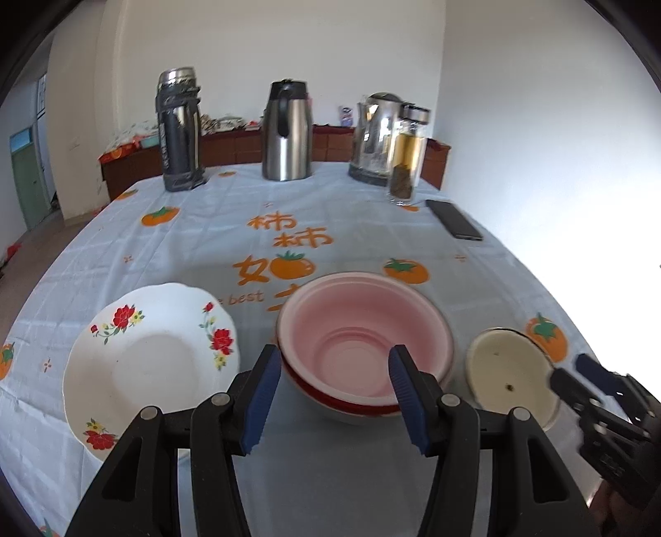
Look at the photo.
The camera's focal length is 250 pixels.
> Where in the image can you see the tablecloth?
(x=331, y=223)
> If I'm looking through this camera, how far away is the spot at pixel (x=187, y=279)?
28.2 cm
> Depth of the dark thermos at (x=180, y=132) from the viewer?
44.2 cm
> Please give distance of the kettle at (x=372, y=141) from the spot at pixel (x=365, y=222).
28.9 cm
> Point to a pink bowl, then give the depth in cm.
(x=364, y=331), 21.1 cm
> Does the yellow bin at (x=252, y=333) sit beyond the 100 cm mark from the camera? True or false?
I don't see the yellow bin anywhere in the frame.
